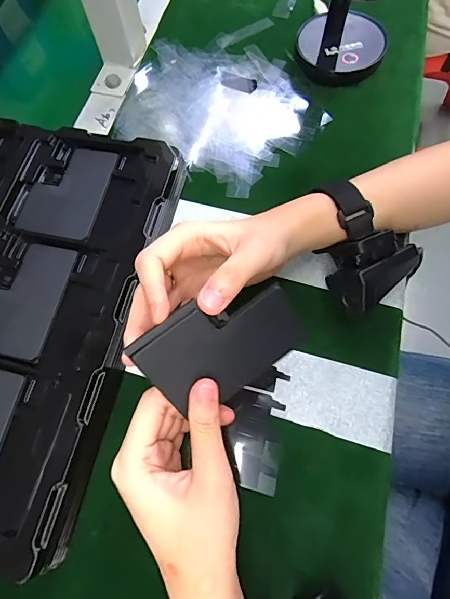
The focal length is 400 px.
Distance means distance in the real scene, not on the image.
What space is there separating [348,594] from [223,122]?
0.386m

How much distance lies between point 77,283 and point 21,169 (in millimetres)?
129

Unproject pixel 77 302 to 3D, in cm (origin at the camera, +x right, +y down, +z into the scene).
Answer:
(-11.6, 0.0, 30.3)

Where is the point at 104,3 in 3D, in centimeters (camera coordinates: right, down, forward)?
(-11.8, -29.1, 34.6)

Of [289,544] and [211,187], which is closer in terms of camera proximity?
[289,544]

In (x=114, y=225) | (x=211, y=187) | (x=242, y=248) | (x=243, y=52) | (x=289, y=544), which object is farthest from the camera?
(x=243, y=52)

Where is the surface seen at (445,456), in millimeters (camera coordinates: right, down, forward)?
(224, 156, 453)

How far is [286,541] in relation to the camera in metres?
0.287

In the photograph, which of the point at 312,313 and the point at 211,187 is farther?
the point at 211,187

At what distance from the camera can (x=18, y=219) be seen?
323 millimetres

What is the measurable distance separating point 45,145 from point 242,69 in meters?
0.231

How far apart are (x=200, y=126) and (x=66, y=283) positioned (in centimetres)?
21.2

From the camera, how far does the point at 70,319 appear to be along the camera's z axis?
300mm

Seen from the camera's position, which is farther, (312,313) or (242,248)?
(312,313)

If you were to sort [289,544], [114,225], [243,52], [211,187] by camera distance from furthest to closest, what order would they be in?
[243,52] > [211,187] > [114,225] > [289,544]

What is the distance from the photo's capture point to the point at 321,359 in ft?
1.057

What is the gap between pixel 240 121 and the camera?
38.9 cm

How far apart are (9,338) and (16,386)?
0.120 feet

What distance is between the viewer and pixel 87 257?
31.3cm

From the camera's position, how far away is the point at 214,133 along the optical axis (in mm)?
388

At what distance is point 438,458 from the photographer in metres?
0.452

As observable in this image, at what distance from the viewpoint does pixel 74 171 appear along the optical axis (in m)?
0.338

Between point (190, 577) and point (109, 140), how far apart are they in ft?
1.056
